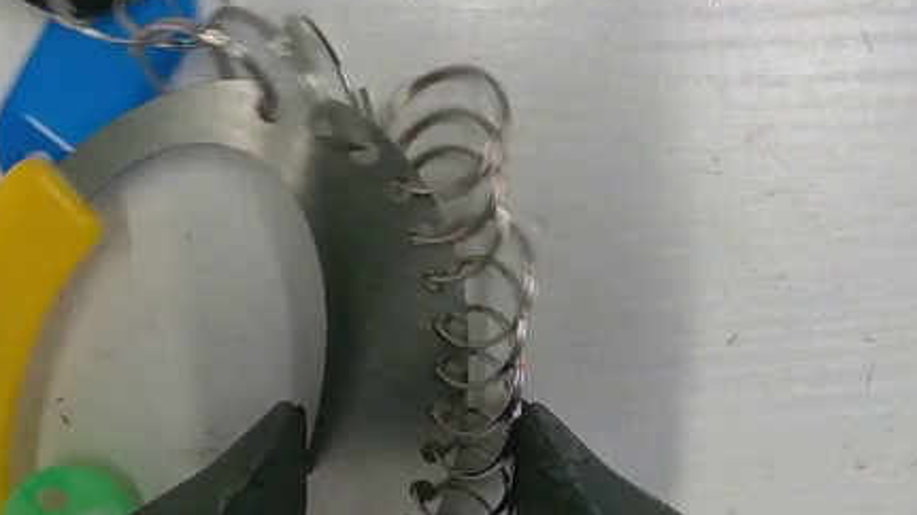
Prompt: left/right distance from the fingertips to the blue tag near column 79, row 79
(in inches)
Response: Seen from the wrist camera, the blue tag near column 79, row 79 is offset from the fingertips by 2.2 inches left.

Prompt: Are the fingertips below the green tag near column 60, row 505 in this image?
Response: No.

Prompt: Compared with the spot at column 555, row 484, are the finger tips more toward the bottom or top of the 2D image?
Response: The finger tips are nearer the top of the 2D image than the spot at column 555, row 484.

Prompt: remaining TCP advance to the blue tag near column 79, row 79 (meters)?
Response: Projected onto the approach axis, the distance from the fingertips to the blue tag near column 79, row 79 comes to 0.037 meters.

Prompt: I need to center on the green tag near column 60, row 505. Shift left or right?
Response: Relative to my fingers, the green tag near column 60, row 505 is on my left.

